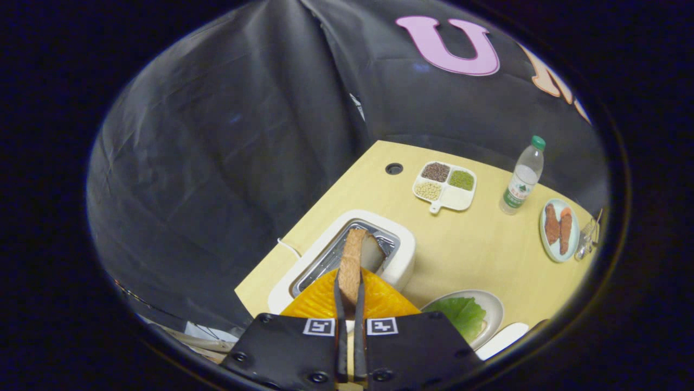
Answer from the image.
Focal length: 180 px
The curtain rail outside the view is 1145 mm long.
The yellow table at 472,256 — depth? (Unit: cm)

About 28.8 cm.

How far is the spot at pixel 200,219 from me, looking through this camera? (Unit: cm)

About 44.8 cm.

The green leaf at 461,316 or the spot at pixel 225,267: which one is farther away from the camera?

The spot at pixel 225,267.

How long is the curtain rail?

1145 mm

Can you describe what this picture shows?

A robot gripper holds a piece of bread over a toaster on a light wooden table, with a bottle and several dishes of food nearby and a dark cloth behind.

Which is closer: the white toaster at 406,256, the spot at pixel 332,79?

The white toaster at 406,256.

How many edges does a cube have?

Twelve edges

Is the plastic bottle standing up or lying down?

Standing upright

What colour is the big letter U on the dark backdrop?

The letter U is pinkish purple.

